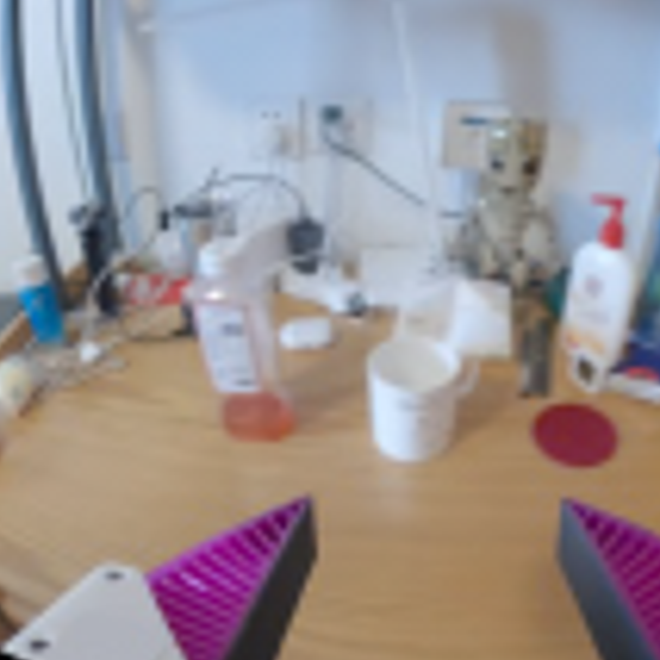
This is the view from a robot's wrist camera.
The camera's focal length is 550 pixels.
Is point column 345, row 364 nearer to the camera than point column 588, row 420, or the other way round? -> point column 588, row 420
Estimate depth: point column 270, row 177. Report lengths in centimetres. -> ~75.5 cm
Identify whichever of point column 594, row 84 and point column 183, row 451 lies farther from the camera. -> point column 594, row 84
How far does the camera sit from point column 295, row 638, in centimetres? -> ~35.4 cm
